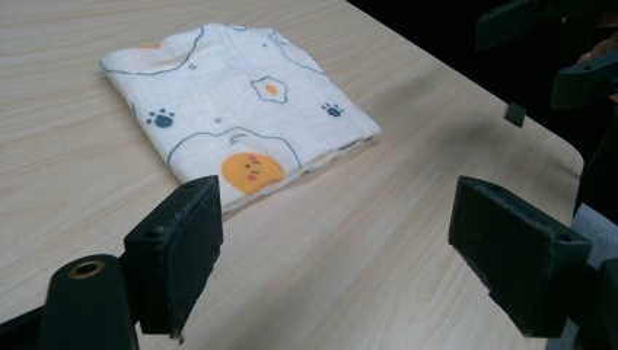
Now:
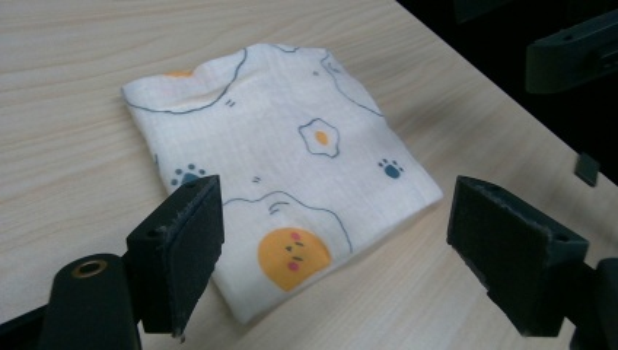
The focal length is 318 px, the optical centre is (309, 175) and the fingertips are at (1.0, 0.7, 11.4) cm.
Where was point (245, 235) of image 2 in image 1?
[211, 157]
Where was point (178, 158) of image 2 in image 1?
[151, 104]
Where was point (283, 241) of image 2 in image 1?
[242, 161]
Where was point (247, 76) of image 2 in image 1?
[204, 46]
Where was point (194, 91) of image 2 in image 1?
[161, 58]
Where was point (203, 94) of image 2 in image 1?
[168, 60]
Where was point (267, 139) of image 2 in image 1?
[225, 90]
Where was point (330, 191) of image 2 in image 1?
[280, 125]
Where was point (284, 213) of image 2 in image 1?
[243, 142]
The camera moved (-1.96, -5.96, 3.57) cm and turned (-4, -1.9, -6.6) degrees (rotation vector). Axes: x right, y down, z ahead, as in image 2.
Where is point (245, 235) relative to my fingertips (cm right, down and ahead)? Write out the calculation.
Match in image 1: (211, 157)
Lens distortion: small
Without the rotation = (211, 157) rotated by (4, 1.9, 6.6) degrees = (226, 124)
Parallax in y = 124 - 235 = -111 px
Pixels from centre = 124 - 175 = -51 px
Depth = (focal length * move down - pixels from centre * move ahead) / parallax = (318 * (-5.96) - (-51) * 3.57) / (-111) = (-1895.28 - (-182.07)) / (-111) = -1713.21 / (-111) = 15.4 cm
Right of the camera = (x - centre x) * depth / focal length = (245 - 309) * 15.4 / 318 = -3.1 cm
Down from the camera = (y - centre y) * depth / focal length = (235 - 175) * 15.4 / 318 = 2.9 cm
Offset = (right, down, depth) - fingertips = (-3.1, 2.9, 15.4) - (1.0, 0.7, 11.4) = (-4.1, 2.2, 4.0) cm
Between the fingers? no
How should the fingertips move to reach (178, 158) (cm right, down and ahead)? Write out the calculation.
Match in image 1: (151, 104)
Lens distortion: small
Without the rotation = (151, 104) rotated by (4, 1.9, 6.6) degrees = (171, 64)
Parallax in y = 64 - 158 = -94 px
Pixels from centre = 64 - 175 = -111 px
Depth = (focal length * move down - pixels from centre * move ahead) / parallax = (318 * (-5.96) - (-111) * 3.57) / (-94) = (-1895.28 - (-396.27)) / (-94) = -1499.01 / (-94) = 15.9 cm
Right of the camera = (x - centre x) * depth / focal length = (178 - 309) * 15.9 / 318 = -6.6 cm
Down from the camera = (y - centre y) * depth / focal length = (158 - 175) * 15.9 / 318 = -0.9 cm
Offset = (right, down, depth) - fingertips = (-6.6, -0.9, 15.9) - (1.0, 0.7, 11.4) = (-7.6, -1.6, 4.5) cm
Between the fingers? no
